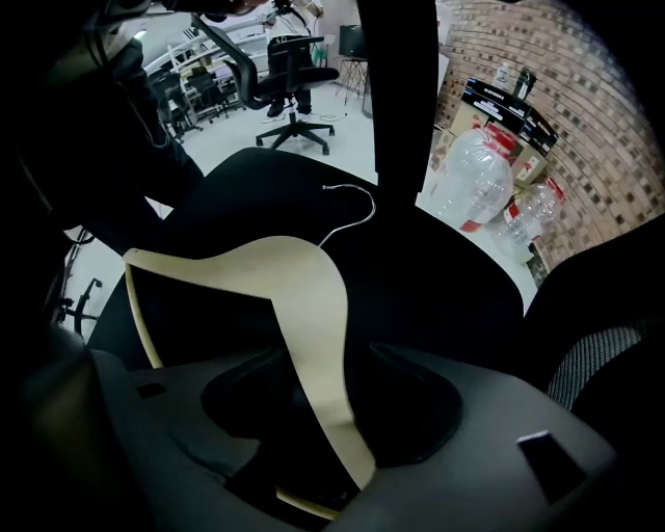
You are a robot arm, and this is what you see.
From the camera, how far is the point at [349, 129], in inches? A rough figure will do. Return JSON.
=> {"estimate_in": 54}
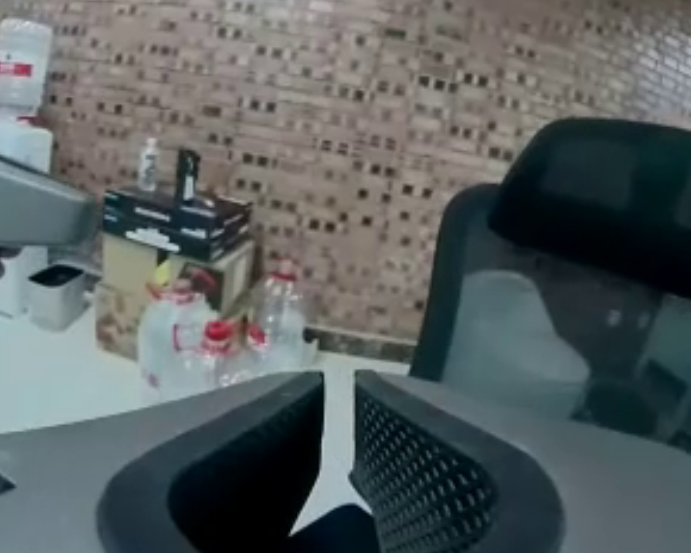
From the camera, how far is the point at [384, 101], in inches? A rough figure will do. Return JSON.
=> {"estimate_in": 68}
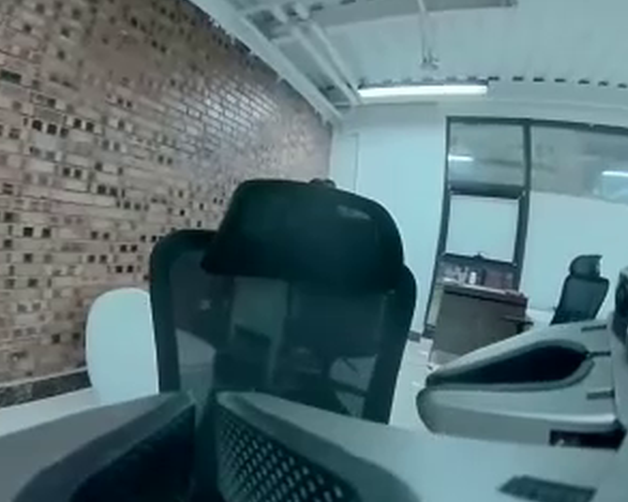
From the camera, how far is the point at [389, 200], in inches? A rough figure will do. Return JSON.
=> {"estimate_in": 200}
